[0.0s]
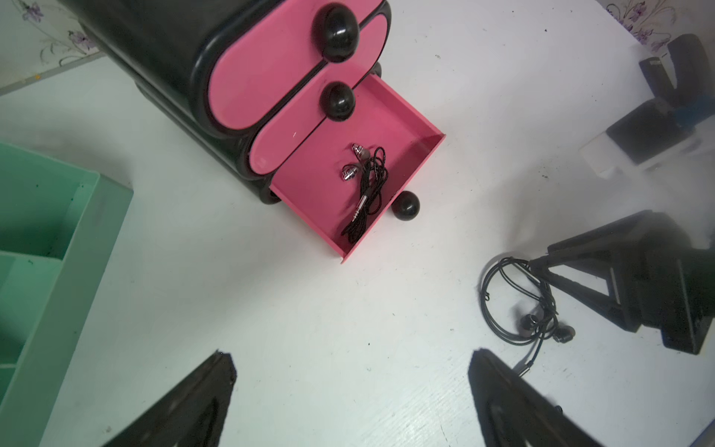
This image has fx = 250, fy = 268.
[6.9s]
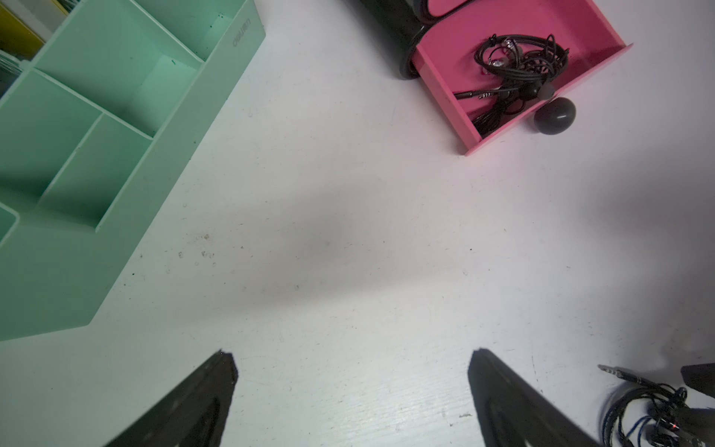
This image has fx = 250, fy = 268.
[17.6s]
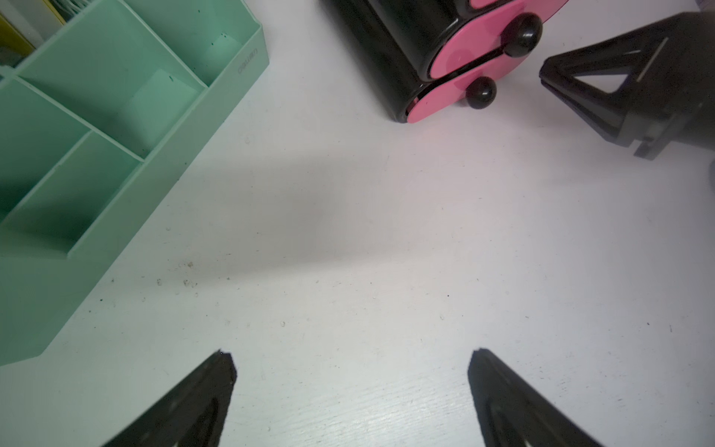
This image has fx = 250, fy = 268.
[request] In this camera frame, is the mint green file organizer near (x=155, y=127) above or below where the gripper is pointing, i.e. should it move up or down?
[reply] up
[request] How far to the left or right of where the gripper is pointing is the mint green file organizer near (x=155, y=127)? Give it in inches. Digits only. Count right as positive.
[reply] -7.0
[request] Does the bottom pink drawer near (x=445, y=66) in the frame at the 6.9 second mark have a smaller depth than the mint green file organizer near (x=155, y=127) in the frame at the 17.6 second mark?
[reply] No
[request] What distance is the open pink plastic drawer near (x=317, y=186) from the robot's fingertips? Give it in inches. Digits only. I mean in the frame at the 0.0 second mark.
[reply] 8.5
